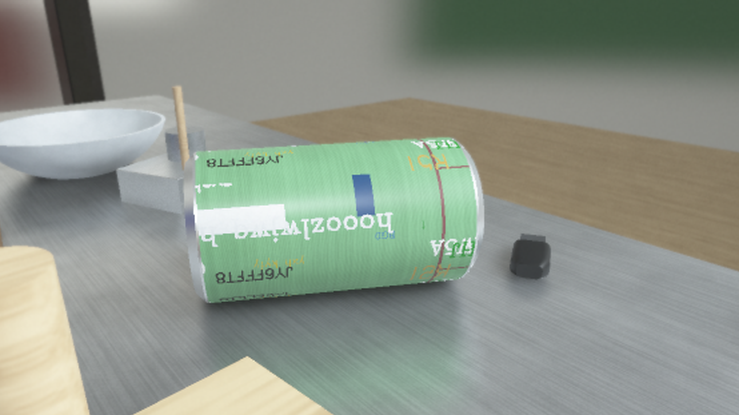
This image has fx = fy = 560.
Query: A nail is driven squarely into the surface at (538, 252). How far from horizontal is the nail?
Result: about 88 deg
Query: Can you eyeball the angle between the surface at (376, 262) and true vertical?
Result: about 16 deg
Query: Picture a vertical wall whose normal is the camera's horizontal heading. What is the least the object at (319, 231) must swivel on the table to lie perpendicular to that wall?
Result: about 76 deg
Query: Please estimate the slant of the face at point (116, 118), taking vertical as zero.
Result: about 30 deg
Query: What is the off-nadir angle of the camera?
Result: about 70 deg
